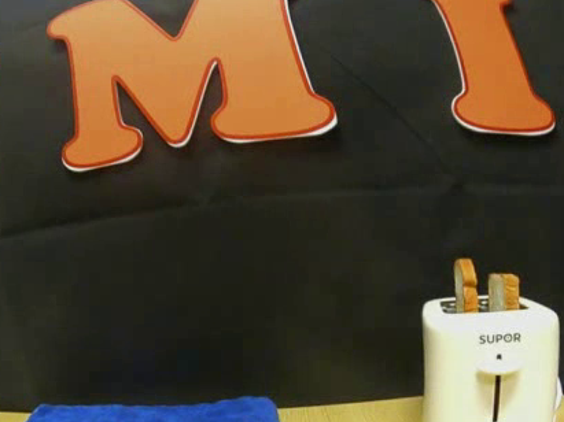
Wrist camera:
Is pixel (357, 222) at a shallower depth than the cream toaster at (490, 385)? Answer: no
